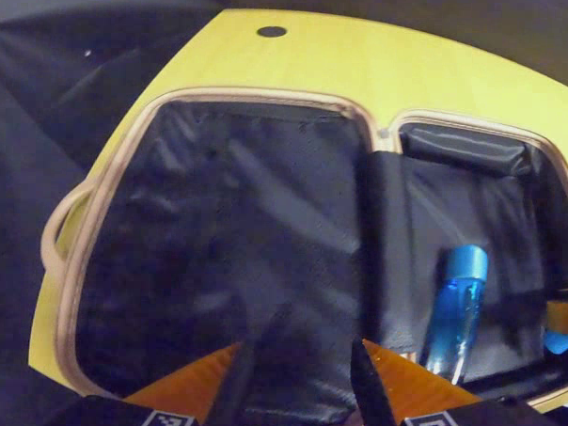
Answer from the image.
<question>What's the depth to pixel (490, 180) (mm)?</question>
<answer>302mm.</answer>
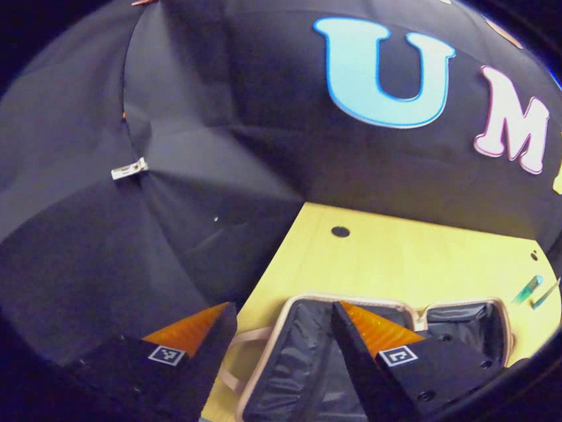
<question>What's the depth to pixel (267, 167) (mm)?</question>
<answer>615mm.</answer>
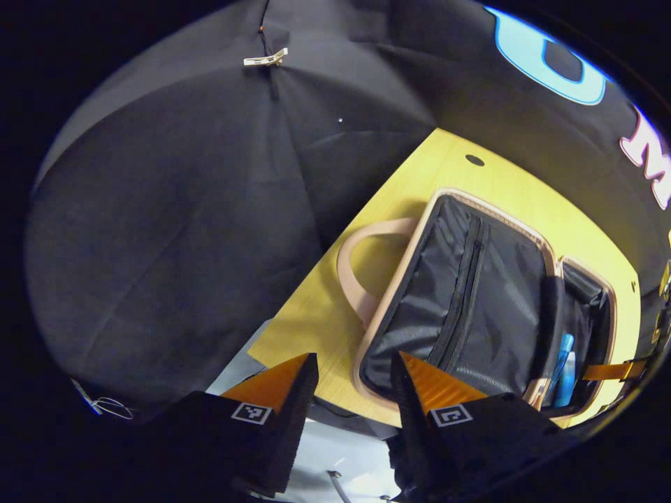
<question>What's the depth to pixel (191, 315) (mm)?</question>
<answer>564mm.</answer>
